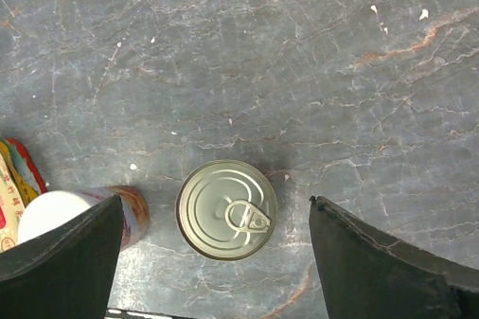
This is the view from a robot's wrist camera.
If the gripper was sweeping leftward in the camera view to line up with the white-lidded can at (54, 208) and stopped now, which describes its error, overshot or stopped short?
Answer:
stopped short
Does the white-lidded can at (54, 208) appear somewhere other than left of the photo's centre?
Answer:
no
